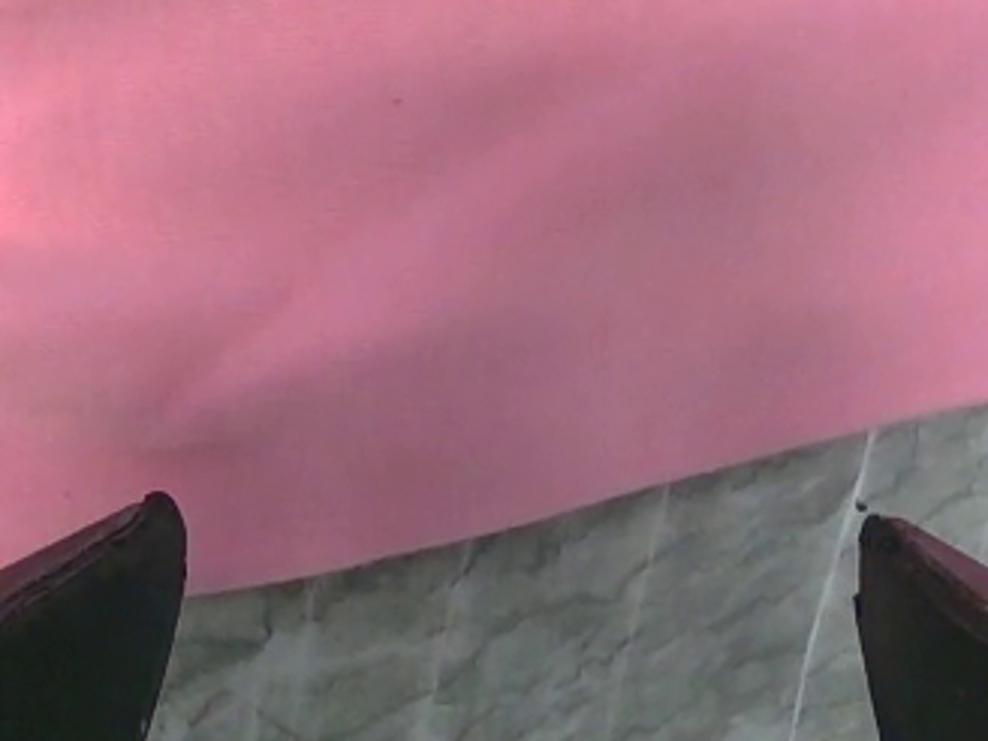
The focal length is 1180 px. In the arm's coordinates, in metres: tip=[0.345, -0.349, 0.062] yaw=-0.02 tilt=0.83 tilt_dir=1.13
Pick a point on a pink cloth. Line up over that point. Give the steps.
Pink cloth: pixel (368, 109)
Spot straight below the gripper: (416, 469)
Error right in the image: about -0.007 m
Error up in the image: about 0.056 m
Image right, in the arm's axes = (cos(yaw), sin(yaw)) = (cos(-0.02), sin(-0.02)) = (1.000, -0.020)
Image up, in the arm's axes = (-sin(yaw), cos(yaw)) = (0.020, 1.000)
Move = error right * image right + error up * image up = -0.007 * (1.000, -0.020) + 0.056 * (0.020, 1.000) = (-0.006, 0.056) m
Goal = tip + move = (0.345, -0.349) + (-0.006, 0.056) = (0.339, -0.293) m
Length of the move = sqrt((-0.006)^2 + 0.056^2) = 0.056 m
Already lined up (within 0.02 m)? 0.056 >= 0.02, so no
